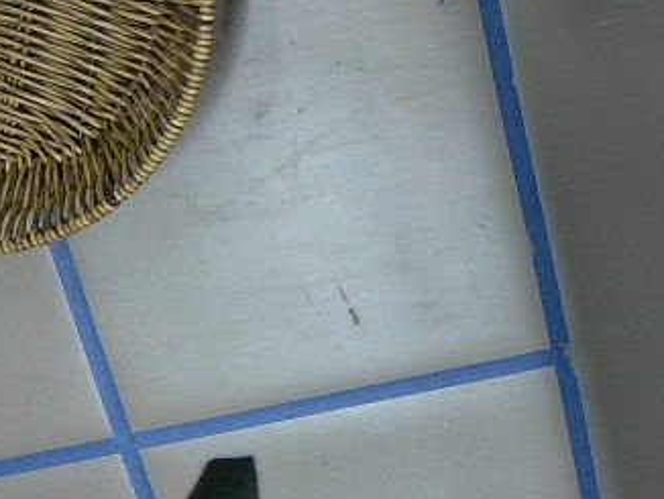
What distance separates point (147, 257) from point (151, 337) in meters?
0.04

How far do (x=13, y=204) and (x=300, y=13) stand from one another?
163 millimetres

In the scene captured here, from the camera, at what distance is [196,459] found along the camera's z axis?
1.707 ft

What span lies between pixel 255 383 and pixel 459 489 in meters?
0.12

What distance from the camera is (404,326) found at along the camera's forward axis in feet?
1.58

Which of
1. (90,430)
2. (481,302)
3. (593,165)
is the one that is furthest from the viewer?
(90,430)

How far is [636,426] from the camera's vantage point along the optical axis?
1.591 feet

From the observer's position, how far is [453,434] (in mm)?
499

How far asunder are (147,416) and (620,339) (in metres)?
0.25

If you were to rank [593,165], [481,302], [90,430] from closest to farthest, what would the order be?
[593,165] → [481,302] → [90,430]

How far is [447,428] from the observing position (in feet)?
1.63

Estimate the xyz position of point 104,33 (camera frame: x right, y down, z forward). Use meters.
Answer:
(-0.104, -0.100, 0.446)

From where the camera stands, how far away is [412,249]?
46.9 centimetres

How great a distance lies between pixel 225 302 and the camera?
1.608ft

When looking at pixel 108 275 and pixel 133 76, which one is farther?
pixel 108 275

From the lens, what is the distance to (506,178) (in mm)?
452

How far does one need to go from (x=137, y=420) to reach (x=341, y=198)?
0.16m

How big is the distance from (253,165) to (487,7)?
137mm

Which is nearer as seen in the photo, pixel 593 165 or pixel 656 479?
pixel 593 165

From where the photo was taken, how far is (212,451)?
51.8cm

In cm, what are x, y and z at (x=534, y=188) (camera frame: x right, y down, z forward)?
(9.9, -3.0, 45.2)

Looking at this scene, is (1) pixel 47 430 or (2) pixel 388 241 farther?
(1) pixel 47 430

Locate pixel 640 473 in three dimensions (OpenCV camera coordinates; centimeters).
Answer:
(16.3, 11.9, 49.3)
